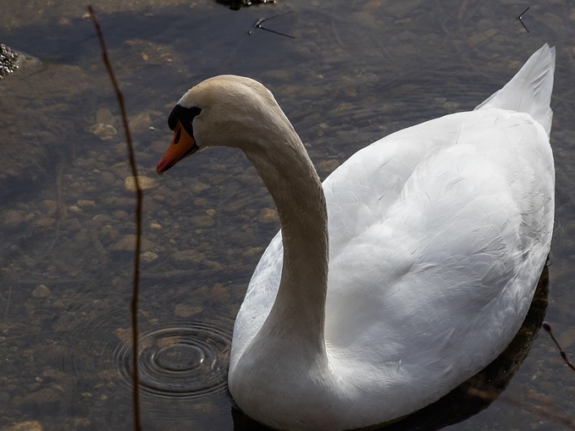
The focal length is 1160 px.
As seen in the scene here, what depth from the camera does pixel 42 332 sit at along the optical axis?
6486 millimetres

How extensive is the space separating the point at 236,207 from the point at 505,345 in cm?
202

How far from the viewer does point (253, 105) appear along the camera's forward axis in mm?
4956

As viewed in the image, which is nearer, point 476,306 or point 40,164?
point 476,306

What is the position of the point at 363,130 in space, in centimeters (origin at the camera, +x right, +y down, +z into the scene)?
(52, -58, 794)

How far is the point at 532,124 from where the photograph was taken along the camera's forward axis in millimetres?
7004

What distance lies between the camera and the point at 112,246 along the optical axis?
708cm

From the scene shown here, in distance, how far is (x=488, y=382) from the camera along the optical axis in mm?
6182

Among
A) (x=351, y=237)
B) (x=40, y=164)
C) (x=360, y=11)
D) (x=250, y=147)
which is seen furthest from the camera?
(x=360, y=11)

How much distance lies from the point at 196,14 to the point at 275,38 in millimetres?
764

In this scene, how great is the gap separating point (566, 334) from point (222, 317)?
1.95 meters

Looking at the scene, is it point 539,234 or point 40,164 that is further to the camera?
point 40,164

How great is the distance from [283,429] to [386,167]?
5.23 feet

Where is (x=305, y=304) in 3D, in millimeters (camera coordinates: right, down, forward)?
(84, 420, 5458)

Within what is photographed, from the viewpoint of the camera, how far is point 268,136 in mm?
5027

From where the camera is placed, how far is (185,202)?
24.2ft

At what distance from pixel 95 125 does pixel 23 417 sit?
2.66m

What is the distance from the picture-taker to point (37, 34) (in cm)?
916

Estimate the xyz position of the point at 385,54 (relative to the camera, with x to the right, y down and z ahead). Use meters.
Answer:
(0.74, -1.21, 8.65)

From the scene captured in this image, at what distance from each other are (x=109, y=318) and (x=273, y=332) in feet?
4.47

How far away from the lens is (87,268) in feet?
22.6

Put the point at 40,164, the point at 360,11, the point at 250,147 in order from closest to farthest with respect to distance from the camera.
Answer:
the point at 250,147 < the point at 40,164 < the point at 360,11

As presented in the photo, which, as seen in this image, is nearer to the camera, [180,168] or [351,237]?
[351,237]
